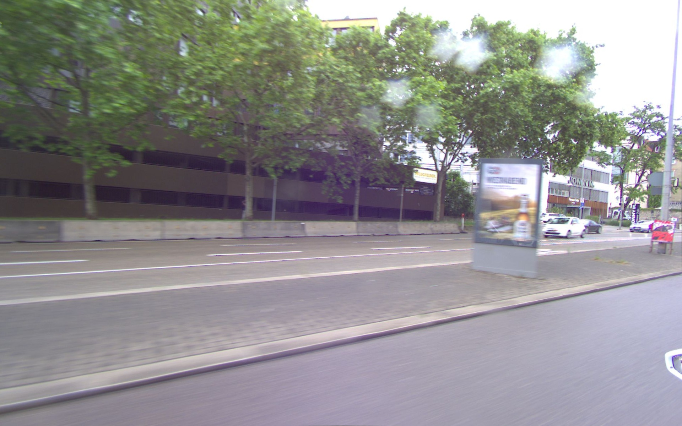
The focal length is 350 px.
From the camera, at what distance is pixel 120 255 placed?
9369mm

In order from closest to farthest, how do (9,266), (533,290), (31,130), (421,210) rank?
(533,290), (9,266), (31,130), (421,210)

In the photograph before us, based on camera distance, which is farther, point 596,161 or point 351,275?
point 596,161

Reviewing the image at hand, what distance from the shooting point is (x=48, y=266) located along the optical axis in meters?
7.55

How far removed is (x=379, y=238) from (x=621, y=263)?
9.18m

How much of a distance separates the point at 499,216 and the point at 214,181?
2217 centimetres

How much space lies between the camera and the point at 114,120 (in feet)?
65.9

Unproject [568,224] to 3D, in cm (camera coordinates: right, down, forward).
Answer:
(1582, 59, 2455)

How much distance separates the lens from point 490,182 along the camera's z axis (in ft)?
27.2

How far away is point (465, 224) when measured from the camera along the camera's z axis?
97.7 feet

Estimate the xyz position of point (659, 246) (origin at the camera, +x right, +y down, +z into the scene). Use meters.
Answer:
(12.77, 1.22, 14.15)

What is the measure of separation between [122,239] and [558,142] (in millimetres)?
37308

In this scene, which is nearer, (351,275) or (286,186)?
(351,275)

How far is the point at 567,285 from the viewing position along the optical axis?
23.5ft

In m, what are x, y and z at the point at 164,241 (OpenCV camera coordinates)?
(-6.79, 0.94, 13.24)

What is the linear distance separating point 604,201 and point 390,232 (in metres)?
62.8

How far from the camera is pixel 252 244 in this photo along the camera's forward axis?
42.9 ft

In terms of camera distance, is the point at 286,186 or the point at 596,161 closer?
the point at 286,186

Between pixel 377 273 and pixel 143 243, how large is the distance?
31.4ft

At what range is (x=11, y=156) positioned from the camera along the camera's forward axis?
2017 cm

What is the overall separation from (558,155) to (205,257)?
35.8 metres

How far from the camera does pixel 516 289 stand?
6.62 meters

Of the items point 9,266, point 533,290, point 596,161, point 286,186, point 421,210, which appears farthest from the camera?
point 596,161
